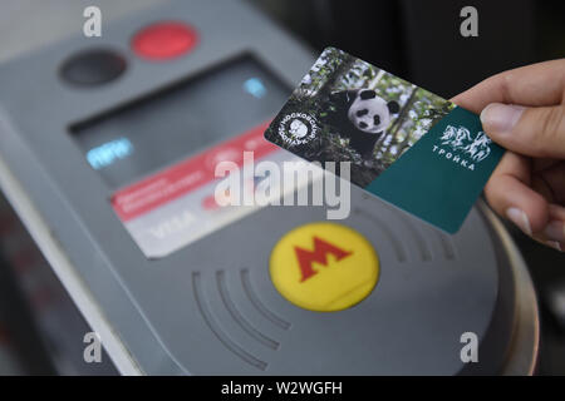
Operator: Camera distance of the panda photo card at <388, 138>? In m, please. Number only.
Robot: 0.43
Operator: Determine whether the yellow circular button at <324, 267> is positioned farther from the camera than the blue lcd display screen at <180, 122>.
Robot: No.
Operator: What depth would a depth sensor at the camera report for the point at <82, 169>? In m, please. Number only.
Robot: 0.50
